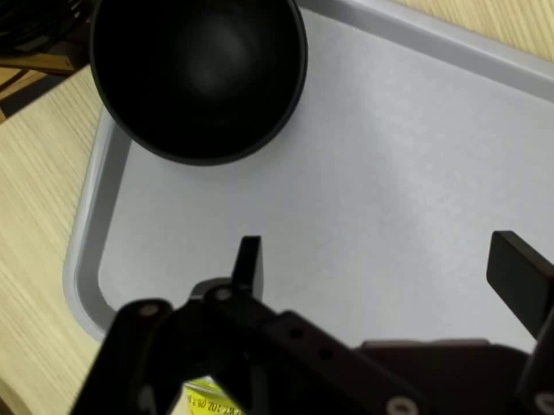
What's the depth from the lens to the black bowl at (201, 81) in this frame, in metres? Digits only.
0.288
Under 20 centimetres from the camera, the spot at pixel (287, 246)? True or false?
false
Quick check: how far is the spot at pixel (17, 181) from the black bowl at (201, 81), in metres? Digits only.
0.166
